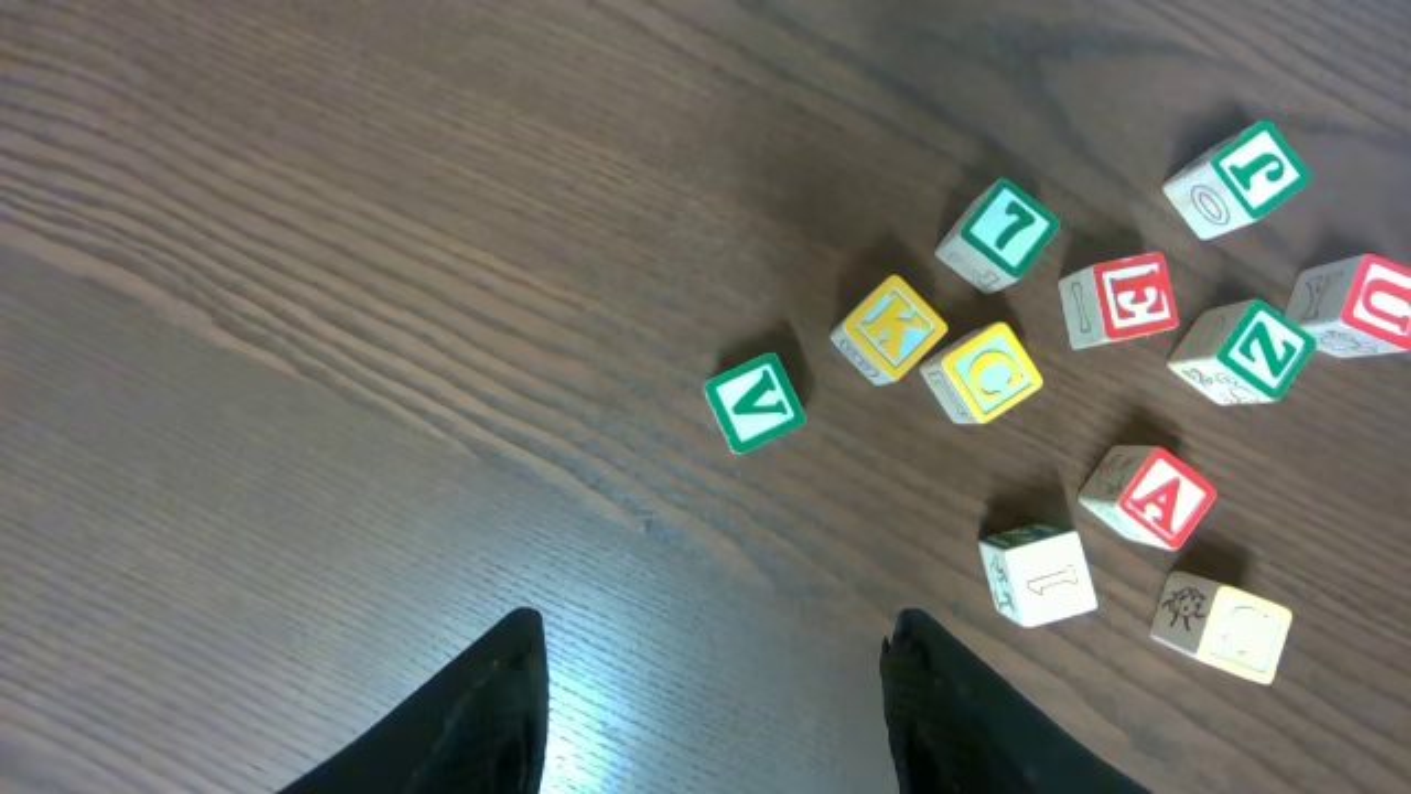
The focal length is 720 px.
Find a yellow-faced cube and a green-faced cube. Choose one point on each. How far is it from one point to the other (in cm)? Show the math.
Yellow-faced cube: pixel (982, 376), depth ≈ 27.1 cm
Green-faced cube: pixel (1242, 353), depth ≈ 27.1 cm
Gap in the image plane ≈ 10.1 cm
Depth gap = 27.1 - 27.1 = 0.0 cm
Total distance = √(gap in the image plane² + depth gap²) = √(10.1² + 0.0²) = 10.1 cm
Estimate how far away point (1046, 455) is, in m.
0.299
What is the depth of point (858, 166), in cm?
30.6
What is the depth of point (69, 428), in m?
0.298
